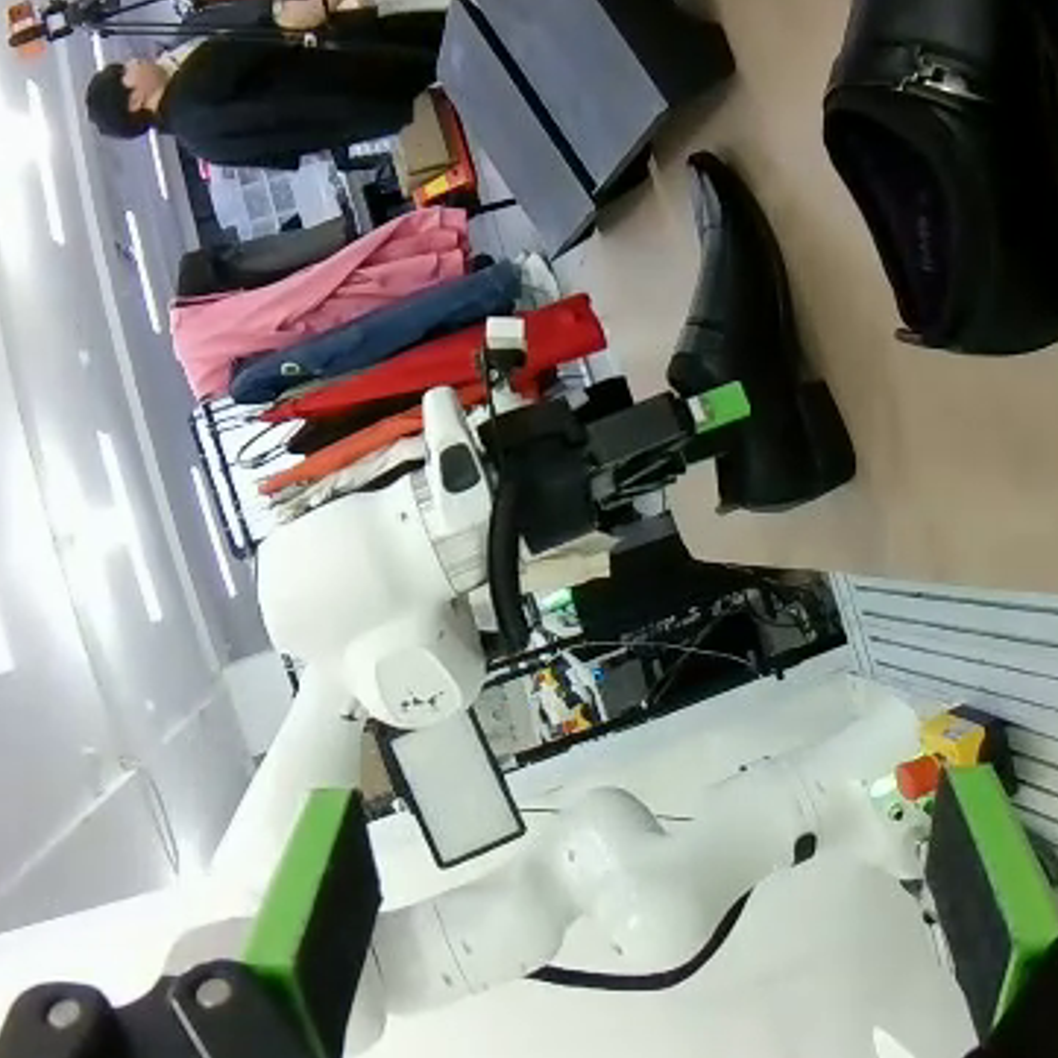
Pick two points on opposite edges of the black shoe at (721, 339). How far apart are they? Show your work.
Physical size: about 9.4 cm
Opposite edges: (673, 358), (793, 312)
Apparent size = sqrt((793 - 673)^2 + (358 - 312)^2) = 129 px
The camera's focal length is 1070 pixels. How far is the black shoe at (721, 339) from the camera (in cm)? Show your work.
Distance from the camera = focal length * physical size / apparent size = 1070 * 9.4 / 129 = 78.0 cm
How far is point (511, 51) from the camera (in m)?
0.88
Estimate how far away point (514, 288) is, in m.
2.18
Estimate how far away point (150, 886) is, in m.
3.98
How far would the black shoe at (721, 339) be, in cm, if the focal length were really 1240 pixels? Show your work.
Distance from the camera = focal length * physical size / apparent size = 1240 * 9.4 / 129 = 90.4 cm
